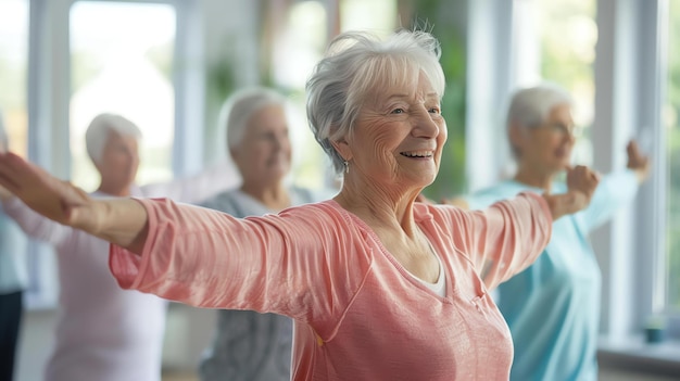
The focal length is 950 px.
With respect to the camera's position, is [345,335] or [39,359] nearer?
[345,335]

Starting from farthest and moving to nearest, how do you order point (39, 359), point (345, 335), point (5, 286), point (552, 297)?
point (39, 359)
point (5, 286)
point (552, 297)
point (345, 335)

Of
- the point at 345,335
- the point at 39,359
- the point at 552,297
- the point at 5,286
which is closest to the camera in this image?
the point at 345,335

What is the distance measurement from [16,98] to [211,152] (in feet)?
4.67

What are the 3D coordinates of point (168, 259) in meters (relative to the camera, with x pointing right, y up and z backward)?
(-0.24, -0.10, -1.34)

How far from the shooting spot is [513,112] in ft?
10.5

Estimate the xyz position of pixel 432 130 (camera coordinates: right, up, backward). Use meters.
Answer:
(0.16, 0.11, -1.68)

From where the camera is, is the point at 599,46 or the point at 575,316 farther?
the point at 599,46

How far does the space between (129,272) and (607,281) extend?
137 inches

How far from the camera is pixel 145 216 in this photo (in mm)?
1312

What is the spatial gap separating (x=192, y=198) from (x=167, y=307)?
105 inches

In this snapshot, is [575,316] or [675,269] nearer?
[575,316]

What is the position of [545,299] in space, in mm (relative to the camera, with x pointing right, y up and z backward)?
(583, -308, -2686)

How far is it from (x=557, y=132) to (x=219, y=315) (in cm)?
123

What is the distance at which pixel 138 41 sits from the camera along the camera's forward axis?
22.0ft

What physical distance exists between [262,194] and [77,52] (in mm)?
3724

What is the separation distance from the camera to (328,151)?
179 centimetres

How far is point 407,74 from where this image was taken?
1.70 meters

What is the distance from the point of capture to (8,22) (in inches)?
246

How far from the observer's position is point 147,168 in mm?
6871

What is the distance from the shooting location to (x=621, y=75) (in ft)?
14.5

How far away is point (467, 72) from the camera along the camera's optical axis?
17.4 ft

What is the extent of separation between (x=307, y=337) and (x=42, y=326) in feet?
16.0
